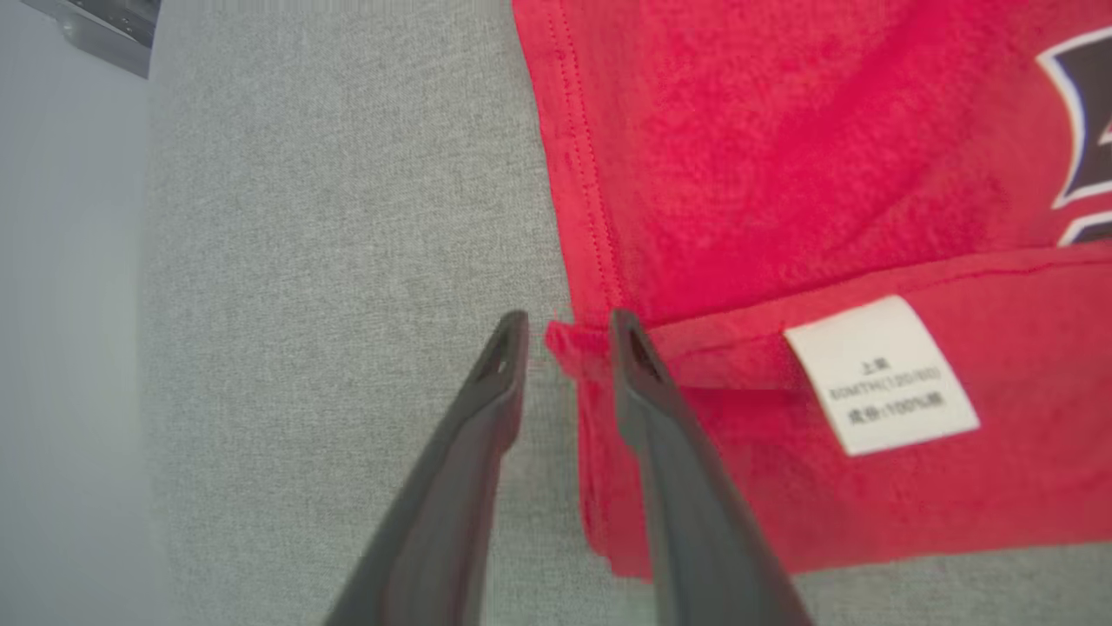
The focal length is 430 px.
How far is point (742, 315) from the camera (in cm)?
12.0
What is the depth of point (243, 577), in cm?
18.7
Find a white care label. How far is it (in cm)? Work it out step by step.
Location: (890, 392)
Endpoints: (823, 409), (938, 349)
Span in pixels = √((938 − 823)² + (409 − 349)²) = 130 px
True span ≈ 2.9 cm
Depth = focal length × true span / span in pixels = 430 × 2.9 / 130 = 9.6 cm
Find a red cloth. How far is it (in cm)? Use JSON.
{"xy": [812, 149], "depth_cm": 13.0}
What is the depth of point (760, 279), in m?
0.133
